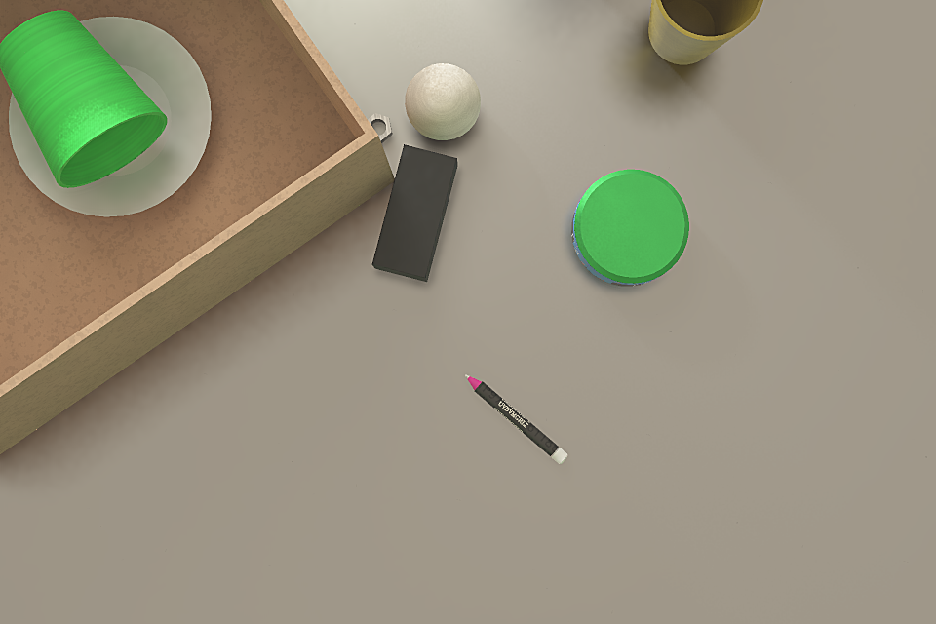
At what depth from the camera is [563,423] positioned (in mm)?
930

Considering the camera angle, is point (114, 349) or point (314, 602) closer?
point (114, 349)

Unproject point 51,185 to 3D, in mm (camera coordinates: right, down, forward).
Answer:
(-313, -95, 923)

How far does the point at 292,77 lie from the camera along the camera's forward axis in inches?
37.16

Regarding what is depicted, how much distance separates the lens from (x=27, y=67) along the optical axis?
860 mm

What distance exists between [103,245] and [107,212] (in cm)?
3.0

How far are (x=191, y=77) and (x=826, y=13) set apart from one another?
1.605 feet

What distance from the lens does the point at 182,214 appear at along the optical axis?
93.8 centimetres

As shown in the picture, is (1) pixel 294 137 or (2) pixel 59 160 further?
(1) pixel 294 137

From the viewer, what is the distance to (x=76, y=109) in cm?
85.0

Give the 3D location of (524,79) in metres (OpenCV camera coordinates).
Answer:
(0.043, -0.179, 0.946)

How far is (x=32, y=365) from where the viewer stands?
76.4cm

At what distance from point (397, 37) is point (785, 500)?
18.15 inches

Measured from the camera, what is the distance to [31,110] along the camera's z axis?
0.864 meters

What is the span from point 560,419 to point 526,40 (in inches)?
11.53

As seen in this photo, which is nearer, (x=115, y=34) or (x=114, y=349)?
(x=114, y=349)

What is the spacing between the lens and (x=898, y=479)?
36.48 inches

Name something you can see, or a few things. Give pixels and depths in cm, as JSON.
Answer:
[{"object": "ball", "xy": [443, 101], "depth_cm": 88.8}, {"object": "block", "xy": [415, 213], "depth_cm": 90.8}]
